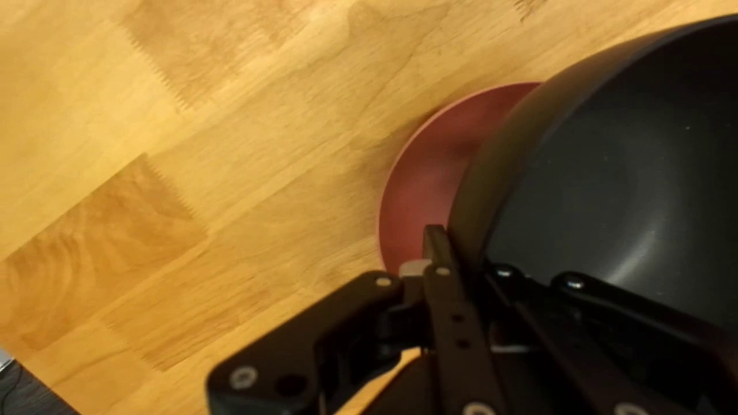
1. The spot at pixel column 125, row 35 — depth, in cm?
Around 28.1 centimeters.
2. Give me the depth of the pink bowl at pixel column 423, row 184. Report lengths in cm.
Around 28.2 centimeters.
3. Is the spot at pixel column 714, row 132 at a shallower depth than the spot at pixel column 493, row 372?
No.
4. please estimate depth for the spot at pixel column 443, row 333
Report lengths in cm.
Around 9.2 centimeters.
